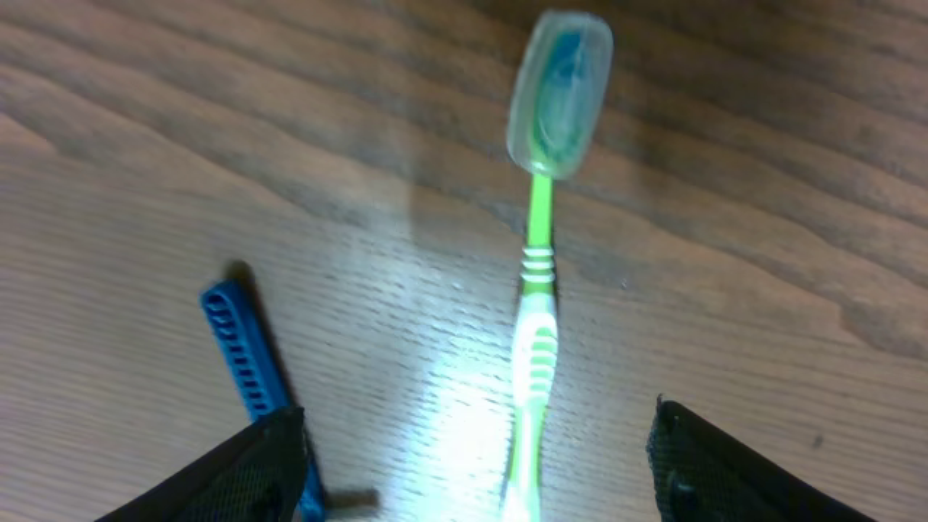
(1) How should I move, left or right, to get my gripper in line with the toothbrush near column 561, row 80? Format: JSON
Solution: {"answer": "right"}
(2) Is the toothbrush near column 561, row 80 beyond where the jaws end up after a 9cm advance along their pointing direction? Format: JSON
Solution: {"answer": false}
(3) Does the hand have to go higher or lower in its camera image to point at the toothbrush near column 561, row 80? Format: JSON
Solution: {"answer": "up"}
